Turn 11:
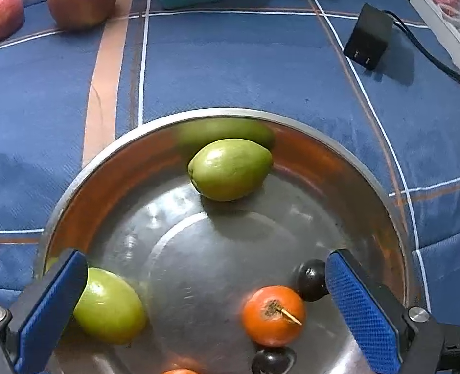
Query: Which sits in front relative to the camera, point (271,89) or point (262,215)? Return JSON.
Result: {"value": "point (262,215)"}
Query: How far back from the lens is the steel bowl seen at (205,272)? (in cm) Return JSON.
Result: {"value_cm": 19.0}
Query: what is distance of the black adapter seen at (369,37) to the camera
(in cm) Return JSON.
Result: {"value_cm": 23.9}
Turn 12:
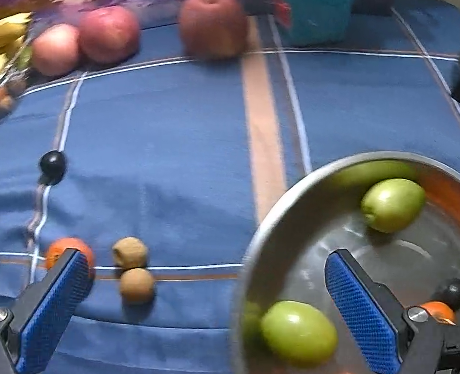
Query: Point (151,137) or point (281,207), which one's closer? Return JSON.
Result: {"value": "point (281,207)"}
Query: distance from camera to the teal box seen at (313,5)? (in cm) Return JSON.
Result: {"value_cm": 26.3}
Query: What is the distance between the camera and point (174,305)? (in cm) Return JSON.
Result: {"value_cm": 20.3}
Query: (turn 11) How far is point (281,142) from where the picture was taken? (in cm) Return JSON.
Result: {"value_cm": 20.2}
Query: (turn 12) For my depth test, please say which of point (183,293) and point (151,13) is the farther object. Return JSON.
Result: {"value": "point (151,13)"}
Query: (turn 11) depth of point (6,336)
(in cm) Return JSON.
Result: {"value_cm": 5.7}
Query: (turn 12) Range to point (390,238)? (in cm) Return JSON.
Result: {"value_cm": 21.2}
